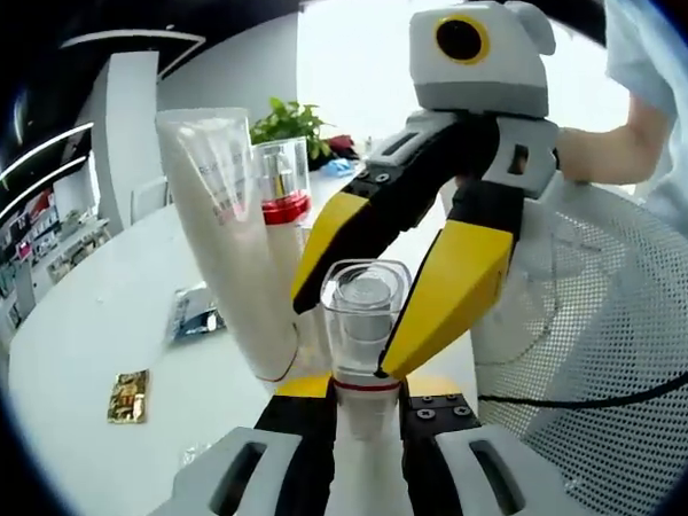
A straight line from the white tube at (231,240) to pixel (361,148) would be 1643 millimeters long.
Between the white tube at (231,240) and pixel (195,351), the object deeper in the scene is pixel (195,351).
The photo places pixel (218,373) at a depth of 173 millimeters.
